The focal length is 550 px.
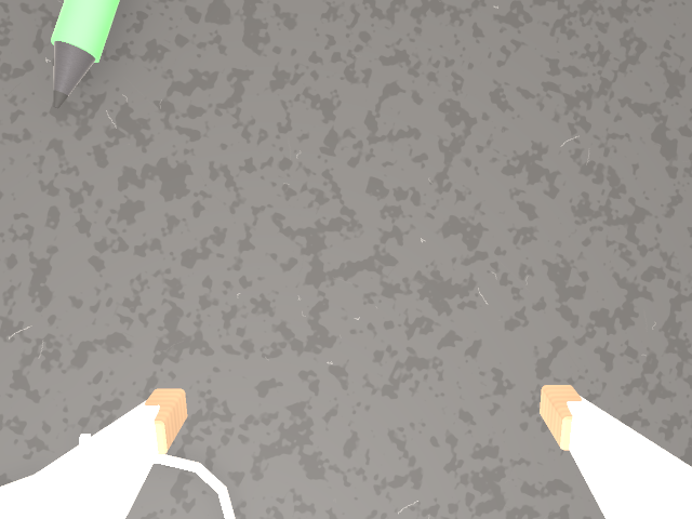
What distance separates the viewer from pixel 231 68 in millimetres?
216

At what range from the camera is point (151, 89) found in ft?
0.701

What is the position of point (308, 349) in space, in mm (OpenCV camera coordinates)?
(-14, 35, 211)

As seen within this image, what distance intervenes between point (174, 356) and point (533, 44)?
0.188 meters

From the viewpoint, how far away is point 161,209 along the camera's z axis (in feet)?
0.692

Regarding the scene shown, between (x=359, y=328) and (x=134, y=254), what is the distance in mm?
89

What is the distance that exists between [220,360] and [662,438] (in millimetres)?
177

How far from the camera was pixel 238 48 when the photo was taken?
8.51 inches

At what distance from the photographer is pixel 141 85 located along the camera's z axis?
0.700 ft

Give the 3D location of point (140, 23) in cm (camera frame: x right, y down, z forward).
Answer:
(-7.9, -9.1, 21.5)

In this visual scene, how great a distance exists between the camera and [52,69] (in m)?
0.212

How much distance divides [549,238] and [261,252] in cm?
11.5

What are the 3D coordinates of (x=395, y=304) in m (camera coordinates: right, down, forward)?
(0.019, 0.017, 0.213)

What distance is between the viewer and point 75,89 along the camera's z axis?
0.696 feet

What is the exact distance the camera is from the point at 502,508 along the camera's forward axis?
0.691ft

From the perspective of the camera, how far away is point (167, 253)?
210 millimetres
